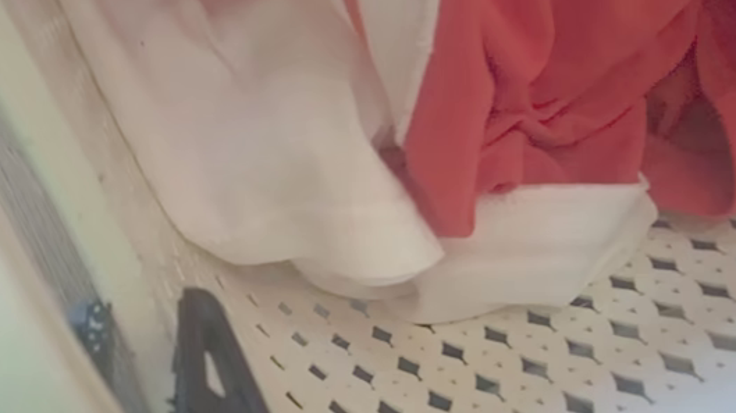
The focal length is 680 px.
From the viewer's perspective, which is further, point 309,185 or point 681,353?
point 681,353

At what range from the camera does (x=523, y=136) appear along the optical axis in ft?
0.525

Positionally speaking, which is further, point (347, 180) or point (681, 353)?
point (681, 353)

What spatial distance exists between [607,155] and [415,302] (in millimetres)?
55

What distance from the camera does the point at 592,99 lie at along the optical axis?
16.8cm

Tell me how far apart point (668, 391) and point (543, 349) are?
2.5 centimetres

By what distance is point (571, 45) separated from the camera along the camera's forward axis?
15.5 cm

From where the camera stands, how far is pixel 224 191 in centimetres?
14.7

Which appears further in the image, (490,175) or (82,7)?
(490,175)

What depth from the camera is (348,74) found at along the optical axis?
0.137 metres

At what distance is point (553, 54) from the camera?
15.5cm

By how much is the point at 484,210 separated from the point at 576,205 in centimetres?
2.2

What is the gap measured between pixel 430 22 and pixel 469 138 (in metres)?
0.026

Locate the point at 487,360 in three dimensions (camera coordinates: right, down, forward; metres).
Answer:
(0.026, 0.036, 0.170)

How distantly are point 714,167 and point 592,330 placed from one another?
0.172 feet

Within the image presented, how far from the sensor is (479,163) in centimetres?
14.3

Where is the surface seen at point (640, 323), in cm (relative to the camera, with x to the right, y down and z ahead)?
(6.1, 2.8, 18.1)

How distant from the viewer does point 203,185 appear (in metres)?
0.146

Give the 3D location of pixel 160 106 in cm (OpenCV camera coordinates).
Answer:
(-4.4, -2.2, 14.2)

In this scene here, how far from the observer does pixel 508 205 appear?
16.4 cm

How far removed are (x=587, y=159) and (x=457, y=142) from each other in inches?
2.06
